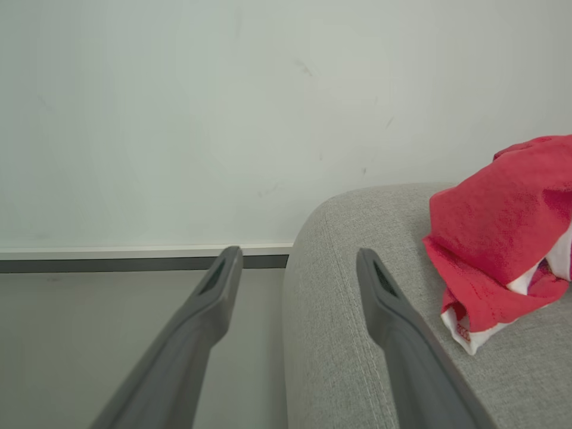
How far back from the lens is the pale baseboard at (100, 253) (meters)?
0.649
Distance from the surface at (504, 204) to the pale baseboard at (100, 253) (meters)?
0.727
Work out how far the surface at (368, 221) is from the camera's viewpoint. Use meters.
0.274
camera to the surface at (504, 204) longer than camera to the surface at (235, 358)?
No
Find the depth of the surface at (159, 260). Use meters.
0.679
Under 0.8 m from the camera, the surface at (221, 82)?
Yes
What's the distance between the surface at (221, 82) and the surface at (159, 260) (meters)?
0.413
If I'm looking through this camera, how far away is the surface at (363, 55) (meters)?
0.479
